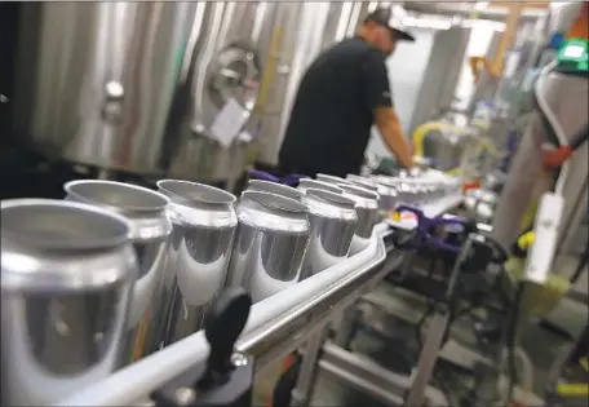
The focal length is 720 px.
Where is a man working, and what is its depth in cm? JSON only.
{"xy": [346, 105], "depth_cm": 326.1}
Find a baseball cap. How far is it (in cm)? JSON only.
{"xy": [390, 22], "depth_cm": 350.6}
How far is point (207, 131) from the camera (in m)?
3.239
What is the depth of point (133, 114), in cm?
298.2
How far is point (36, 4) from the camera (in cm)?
285.0
